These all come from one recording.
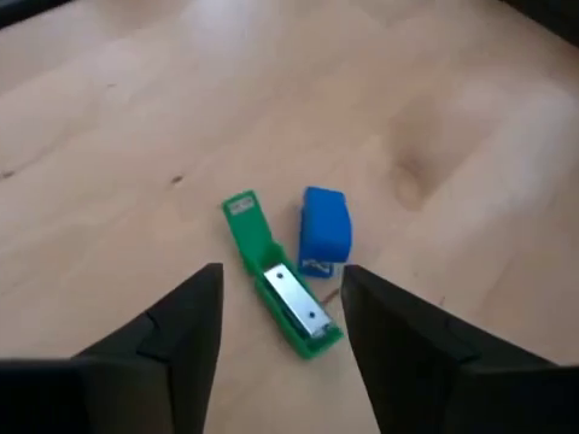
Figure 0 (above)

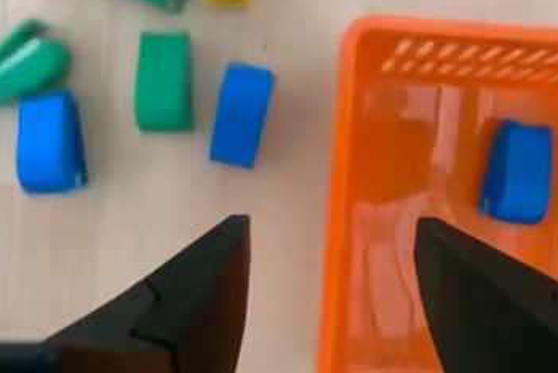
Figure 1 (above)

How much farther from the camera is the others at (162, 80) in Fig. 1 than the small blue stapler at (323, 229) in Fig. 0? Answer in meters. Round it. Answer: 0.03
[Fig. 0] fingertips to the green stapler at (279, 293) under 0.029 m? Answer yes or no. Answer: no
